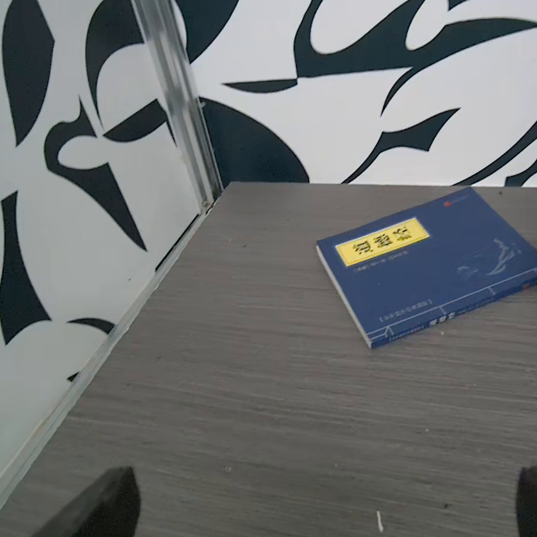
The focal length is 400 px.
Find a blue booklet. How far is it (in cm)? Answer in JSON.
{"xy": [424, 264], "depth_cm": 37.4}
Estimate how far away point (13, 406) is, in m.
0.343
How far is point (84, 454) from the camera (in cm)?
28.3
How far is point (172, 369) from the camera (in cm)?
33.2
